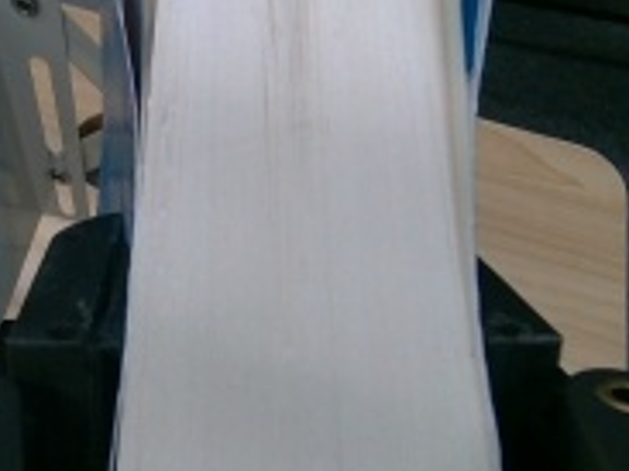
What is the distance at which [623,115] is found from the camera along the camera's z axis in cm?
139.7

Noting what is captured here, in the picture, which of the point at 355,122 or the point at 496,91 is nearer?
the point at 355,122

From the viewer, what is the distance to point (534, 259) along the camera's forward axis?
37.9 centimetres

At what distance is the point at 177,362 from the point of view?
0.070m

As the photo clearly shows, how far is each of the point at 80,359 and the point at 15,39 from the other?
18.6 centimetres

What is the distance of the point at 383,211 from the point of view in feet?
0.258

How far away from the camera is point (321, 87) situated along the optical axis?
0.268 ft

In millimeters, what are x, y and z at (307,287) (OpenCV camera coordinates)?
(-1, 5, 75)

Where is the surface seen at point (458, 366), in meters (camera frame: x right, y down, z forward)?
(0.013, 0.012, 0.074)

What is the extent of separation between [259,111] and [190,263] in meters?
0.018

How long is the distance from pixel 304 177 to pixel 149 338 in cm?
2.3

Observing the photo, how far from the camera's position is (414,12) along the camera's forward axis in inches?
3.37

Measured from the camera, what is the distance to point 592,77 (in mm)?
1429

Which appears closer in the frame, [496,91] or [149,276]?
[149,276]

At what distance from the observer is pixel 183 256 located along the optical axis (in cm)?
7.4

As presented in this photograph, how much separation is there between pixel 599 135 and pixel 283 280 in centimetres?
138.3

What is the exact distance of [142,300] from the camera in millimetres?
72

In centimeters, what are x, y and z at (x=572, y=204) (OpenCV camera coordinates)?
(12.5, -1.6, 40.0)

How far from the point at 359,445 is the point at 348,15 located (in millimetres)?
46
